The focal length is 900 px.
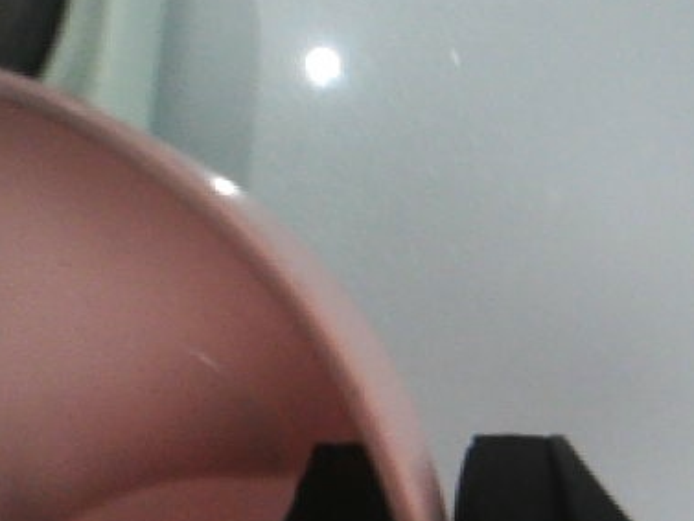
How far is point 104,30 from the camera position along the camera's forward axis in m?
0.26

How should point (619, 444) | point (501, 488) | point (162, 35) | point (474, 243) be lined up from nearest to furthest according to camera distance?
point (501, 488), point (619, 444), point (474, 243), point (162, 35)

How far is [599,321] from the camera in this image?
10.19 inches

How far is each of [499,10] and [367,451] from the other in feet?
0.72

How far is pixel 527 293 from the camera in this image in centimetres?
26.4

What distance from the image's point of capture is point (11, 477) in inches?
6.24

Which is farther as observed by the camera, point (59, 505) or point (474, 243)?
point (474, 243)

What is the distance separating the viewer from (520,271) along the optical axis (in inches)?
10.50

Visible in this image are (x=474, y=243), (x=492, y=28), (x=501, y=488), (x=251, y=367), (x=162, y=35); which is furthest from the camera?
(x=162, y=35)

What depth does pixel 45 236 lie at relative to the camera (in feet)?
0.46

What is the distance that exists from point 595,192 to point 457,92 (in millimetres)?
55

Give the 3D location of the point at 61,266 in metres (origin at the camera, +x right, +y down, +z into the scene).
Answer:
(-0.043, 0.001, 0.142)

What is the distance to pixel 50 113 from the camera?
0.418ft

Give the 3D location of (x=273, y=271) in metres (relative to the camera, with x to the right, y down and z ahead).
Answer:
(-0.017, 0.003, 0.217)

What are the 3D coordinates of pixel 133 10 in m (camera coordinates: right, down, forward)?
(-0.062, -0.073, 0.273)

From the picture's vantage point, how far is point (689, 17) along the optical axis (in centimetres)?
27.9

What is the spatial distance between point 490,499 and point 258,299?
5.4 cm

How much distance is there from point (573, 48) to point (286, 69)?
0.10 metres

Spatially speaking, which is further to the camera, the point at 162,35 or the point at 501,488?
the point at 162,35

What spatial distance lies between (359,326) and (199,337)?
0.08 m

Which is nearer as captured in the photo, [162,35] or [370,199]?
[370,199]

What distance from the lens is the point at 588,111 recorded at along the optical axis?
0.28 metres

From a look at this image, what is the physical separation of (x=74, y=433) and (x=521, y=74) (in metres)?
0.19
